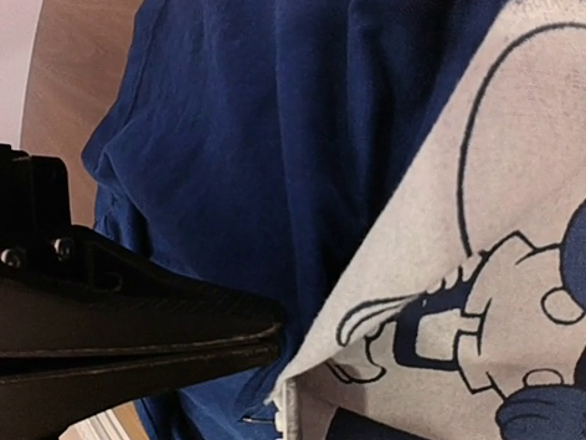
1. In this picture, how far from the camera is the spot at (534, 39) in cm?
6.6 cm.
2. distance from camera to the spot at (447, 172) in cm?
7.5 cm.
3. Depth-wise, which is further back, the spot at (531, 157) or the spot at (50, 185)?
The spot at (50, 185).
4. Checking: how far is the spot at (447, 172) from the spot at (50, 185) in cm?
11.7 cm.
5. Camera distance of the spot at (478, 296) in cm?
9.4 cm.
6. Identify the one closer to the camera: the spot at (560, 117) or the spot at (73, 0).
The spot at (560, 117).
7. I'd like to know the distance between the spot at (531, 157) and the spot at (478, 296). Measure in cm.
3.8 cm.
